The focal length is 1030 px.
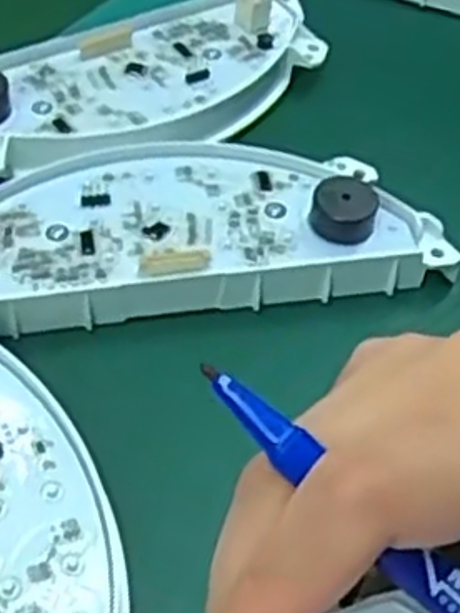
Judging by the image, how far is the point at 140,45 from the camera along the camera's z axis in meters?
0.405

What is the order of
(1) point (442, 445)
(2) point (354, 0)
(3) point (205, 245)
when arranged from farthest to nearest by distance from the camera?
(2) point (354, 0) → (3) point (205, 245) → (1) point (442, 445)

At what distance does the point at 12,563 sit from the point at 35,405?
4.7cm

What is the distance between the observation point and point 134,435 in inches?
12.52

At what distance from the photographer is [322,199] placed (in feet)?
1.098

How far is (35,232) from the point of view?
335mm

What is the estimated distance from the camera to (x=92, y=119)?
372 mm

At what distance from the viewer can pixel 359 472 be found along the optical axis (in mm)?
170

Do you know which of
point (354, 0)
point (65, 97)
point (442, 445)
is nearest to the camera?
point (442, 445)

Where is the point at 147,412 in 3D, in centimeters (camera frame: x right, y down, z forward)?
(-2.6, 3.3, 32.1)

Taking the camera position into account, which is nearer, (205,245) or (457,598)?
(457,598)

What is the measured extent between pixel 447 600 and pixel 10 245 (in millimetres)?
198

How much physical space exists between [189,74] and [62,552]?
204 millimetres

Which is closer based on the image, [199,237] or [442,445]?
[442,445]

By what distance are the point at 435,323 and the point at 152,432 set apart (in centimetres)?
10.1

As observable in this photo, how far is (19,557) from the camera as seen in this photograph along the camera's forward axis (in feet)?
0.826

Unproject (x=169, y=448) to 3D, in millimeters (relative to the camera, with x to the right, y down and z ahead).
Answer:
(-19, 44, 318)

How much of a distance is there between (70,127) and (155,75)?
0.044 meters

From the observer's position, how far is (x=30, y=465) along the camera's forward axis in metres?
0.269

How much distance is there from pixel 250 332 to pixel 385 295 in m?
0.047

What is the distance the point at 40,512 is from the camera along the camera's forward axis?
10.25 inches

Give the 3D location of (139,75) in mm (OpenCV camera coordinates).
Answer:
(-34, -87, 391)
